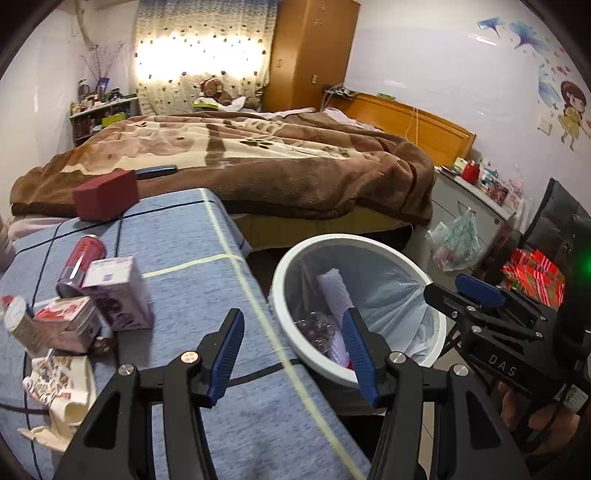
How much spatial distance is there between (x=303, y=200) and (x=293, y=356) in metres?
0.53

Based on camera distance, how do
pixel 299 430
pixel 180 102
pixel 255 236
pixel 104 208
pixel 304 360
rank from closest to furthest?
pixel 299 430, pixel 304 360, pixel 104 208, pixel 255 236, pixel 180 102

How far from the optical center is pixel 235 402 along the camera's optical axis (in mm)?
159

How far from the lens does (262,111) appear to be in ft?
7.30

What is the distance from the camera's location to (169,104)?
178.8cm

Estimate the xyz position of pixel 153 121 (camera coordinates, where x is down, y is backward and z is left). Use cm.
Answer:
(-90.1, -113.0, 93.9)

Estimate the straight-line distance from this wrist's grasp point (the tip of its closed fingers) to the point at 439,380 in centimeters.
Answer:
8.8

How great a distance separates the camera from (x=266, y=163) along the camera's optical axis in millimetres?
642

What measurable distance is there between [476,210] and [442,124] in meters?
0.69

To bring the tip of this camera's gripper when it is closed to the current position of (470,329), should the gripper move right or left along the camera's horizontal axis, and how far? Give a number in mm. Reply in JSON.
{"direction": "right", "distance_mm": 102}

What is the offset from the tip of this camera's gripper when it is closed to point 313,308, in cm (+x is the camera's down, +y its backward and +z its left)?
(6.1, -27.2, -3.9)

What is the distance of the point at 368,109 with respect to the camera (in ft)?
4.81

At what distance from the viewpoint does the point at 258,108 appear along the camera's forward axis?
2214 millimetres

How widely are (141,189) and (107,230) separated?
0.25 meters

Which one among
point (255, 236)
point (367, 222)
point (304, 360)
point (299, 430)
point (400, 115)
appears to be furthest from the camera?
point (400, 115)

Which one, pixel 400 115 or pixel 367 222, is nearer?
pixel 367 222

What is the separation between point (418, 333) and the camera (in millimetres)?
286

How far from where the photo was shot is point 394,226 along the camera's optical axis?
3.066ft

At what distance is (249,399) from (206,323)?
8.7 cm

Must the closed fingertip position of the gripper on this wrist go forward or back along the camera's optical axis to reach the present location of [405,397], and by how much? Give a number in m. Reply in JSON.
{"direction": "back", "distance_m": 0.075}

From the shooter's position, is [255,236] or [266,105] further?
[266,105]

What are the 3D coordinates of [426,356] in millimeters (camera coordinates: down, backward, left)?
(119, -215, -157)

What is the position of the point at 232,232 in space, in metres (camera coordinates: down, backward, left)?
(-0.051, -0.491, 0.132)

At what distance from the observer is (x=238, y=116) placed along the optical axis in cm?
144.0

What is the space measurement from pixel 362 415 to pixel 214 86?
265.9cm

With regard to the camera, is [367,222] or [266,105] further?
[266,105]

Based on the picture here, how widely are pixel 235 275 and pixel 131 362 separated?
156 millimetres
